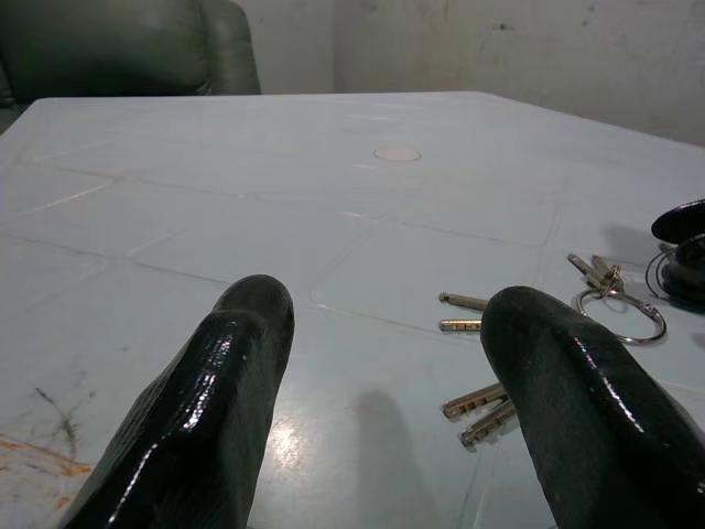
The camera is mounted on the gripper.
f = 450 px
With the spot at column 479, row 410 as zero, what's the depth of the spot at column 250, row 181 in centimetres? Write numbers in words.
twenty-one centimetres
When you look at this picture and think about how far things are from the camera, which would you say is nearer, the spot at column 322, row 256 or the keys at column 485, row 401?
the keys at column 485, row 401
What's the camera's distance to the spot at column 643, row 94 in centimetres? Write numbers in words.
eighty-two centimetres
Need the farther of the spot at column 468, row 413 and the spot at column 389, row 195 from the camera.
the spot at column 389, row 195
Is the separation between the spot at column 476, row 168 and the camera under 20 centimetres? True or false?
false
